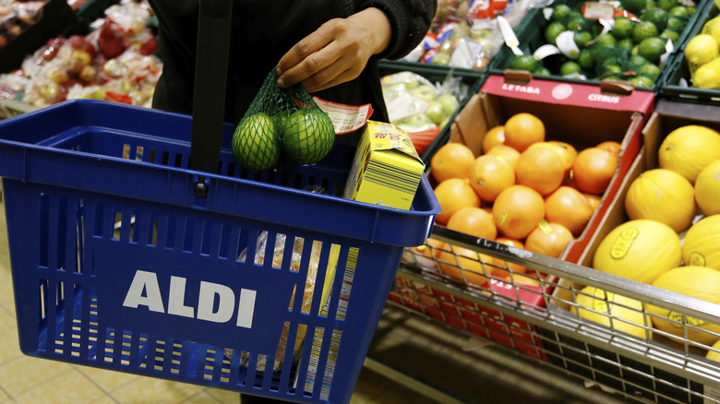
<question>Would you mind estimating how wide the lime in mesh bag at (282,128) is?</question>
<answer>99 mm</answer>
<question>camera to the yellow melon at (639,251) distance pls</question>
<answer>1300 mm</answer>
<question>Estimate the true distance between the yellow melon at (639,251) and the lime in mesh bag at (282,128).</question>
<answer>660 mm</answer>
